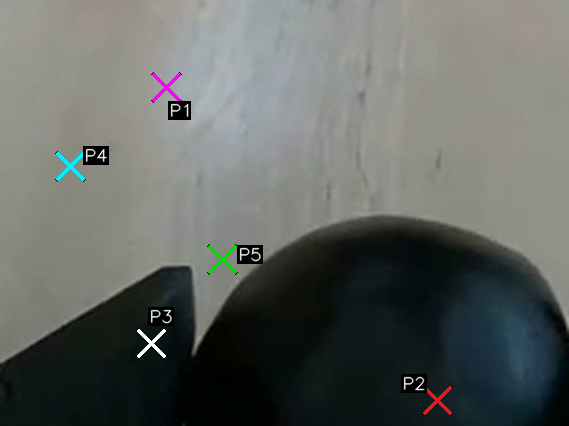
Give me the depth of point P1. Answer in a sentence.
Point P1 lies at roughly 0.167m from the camera.

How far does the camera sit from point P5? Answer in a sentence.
The camera is separated from point P5 by 0.147m.

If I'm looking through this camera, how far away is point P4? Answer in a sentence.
The depth of point P4 is 0.156m.

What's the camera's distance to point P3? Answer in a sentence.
Point P3 is at a depth of 0.088m.

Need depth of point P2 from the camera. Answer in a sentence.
The estimated depth of point P2 from the camera is 0.087m.

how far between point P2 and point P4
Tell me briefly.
Straight-line distance, point P2 to point P4: 0.094m.

